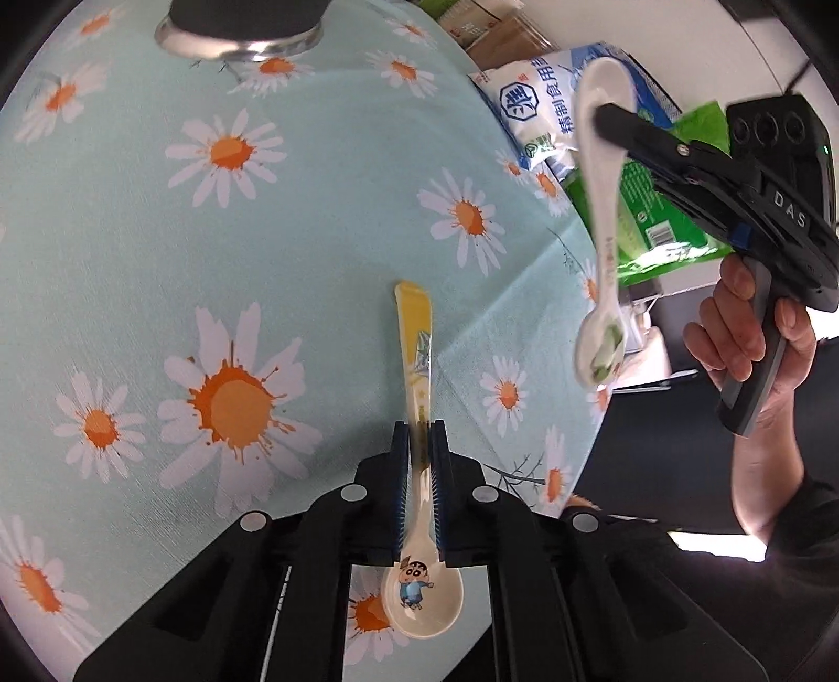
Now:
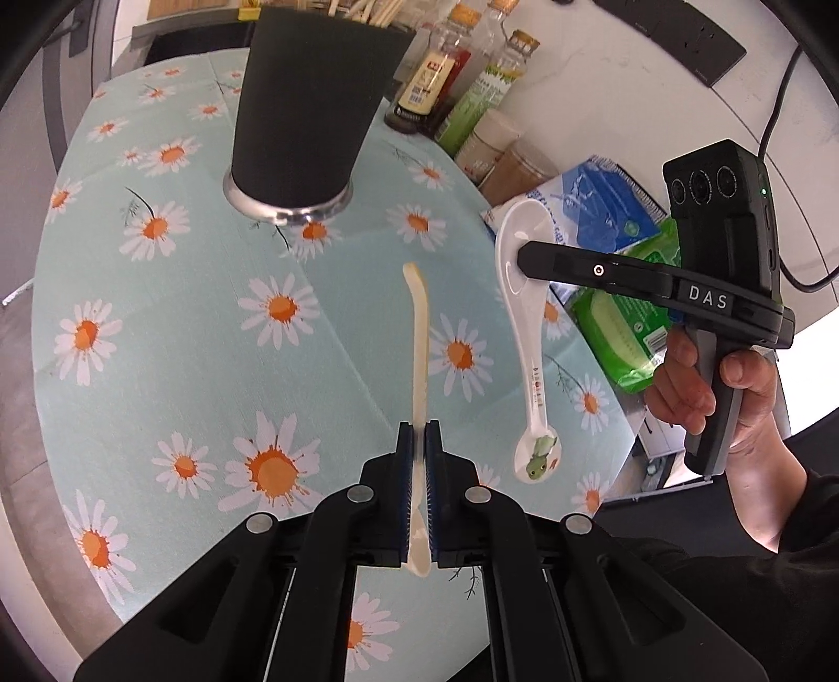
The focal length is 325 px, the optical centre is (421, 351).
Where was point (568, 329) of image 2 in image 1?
[567, 207]
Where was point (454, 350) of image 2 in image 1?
[463, 211]
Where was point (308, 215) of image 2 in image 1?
[267, 53]
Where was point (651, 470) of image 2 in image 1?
hidden
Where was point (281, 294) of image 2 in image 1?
[229, 135]
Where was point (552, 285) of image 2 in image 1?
[548, 159]
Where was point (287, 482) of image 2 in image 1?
[259, 419]
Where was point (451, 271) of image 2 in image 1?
[447, 123]
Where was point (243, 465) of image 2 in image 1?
[185, 404]
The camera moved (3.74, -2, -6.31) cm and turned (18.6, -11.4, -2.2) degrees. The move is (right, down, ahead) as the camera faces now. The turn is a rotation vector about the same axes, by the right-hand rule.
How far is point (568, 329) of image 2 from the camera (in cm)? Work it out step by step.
Match in image 1: (567, 207)
Lens distortion: too large to triangulate
Estimated depth ~ 32.6 cm
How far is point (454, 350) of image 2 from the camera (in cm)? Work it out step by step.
Match in image 1: (463, 211)
Lens distortion: too large to triangulate
Estimated depth ~ 24.7 cm
